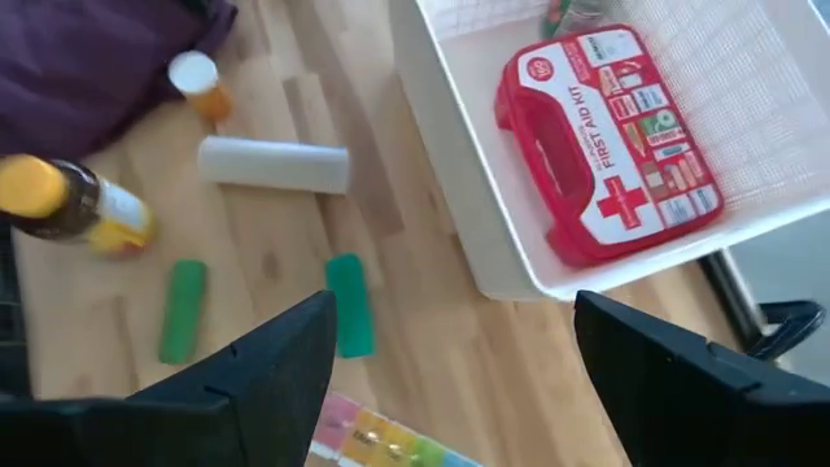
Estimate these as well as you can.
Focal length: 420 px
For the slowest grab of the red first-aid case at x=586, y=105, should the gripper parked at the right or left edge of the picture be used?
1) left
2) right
1
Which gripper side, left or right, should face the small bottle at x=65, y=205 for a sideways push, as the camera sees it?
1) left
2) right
1
